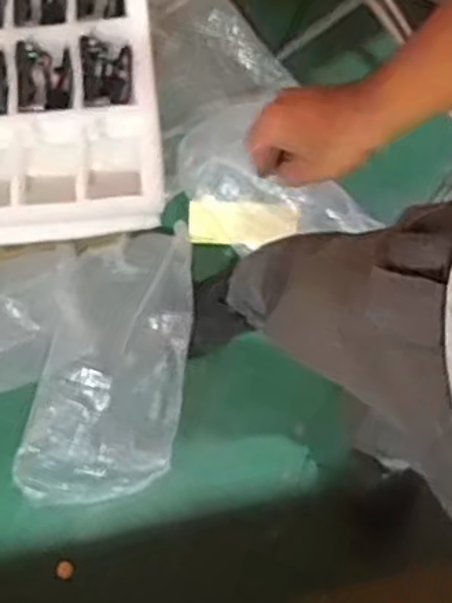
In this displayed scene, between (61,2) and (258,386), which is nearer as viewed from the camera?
(61,2)

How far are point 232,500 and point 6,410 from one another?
41.5 centimetres

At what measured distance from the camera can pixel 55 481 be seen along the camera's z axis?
1236 millimetres

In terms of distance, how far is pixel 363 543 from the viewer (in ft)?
4.673

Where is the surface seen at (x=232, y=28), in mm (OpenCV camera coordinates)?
(13, -489, 1411)

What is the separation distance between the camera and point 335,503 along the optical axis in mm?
1454

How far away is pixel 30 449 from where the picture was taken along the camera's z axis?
123.5 cm

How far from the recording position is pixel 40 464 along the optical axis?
1238 mm

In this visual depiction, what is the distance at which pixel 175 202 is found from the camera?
137.5cm

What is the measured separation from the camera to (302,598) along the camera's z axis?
4.551ft

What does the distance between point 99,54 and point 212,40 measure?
59.6 cm

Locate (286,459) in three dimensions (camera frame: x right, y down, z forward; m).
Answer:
(0.093, 0.252, 1.392)

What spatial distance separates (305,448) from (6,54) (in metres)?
0.848

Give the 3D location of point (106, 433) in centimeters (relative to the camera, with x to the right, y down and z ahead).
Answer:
(-18.6, 19.9, 126.4)

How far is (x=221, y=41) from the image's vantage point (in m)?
1.403

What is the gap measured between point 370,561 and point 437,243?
975 mm

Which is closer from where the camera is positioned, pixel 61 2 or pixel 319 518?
pixel 61 2

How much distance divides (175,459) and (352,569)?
343 mm

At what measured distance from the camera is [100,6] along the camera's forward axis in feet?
2.749

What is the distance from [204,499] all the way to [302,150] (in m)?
0.829
